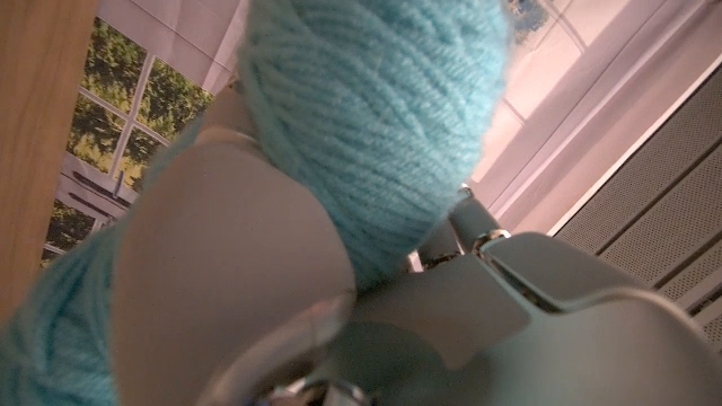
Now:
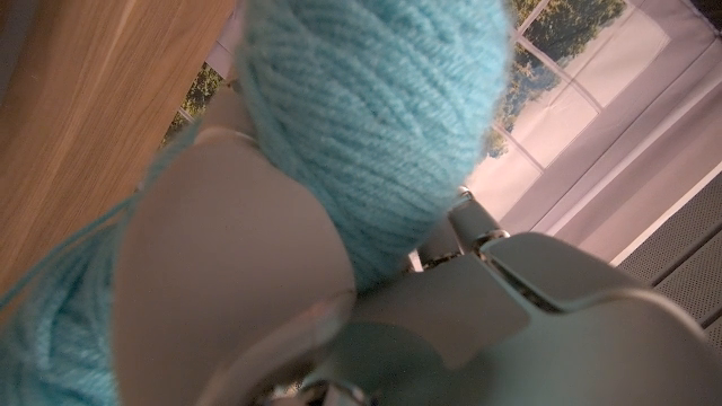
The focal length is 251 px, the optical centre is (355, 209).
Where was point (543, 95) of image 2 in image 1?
[529, 36]
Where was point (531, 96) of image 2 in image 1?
[517, 38]
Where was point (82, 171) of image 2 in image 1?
out of view
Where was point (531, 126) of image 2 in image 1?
[516, 75]
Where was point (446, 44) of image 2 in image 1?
moved
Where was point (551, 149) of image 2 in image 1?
[533, 98]
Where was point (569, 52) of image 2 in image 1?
out of view
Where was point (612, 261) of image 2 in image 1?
[579, 199]
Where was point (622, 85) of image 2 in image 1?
[608, 18]
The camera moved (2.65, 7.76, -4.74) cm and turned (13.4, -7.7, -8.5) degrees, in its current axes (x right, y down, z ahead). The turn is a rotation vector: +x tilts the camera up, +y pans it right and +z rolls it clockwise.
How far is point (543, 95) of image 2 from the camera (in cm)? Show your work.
Same point in image 1: (529, 36)
Lens distortion: small, but non-square pixels can throw off triangulation
Depth ≈ 46.3 cm
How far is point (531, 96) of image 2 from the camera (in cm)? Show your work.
Same point in image 1: (517, 38)
Lens distortion: small, but non-square pixels can throw off triangulation
Depth ≈ 46.6 cm
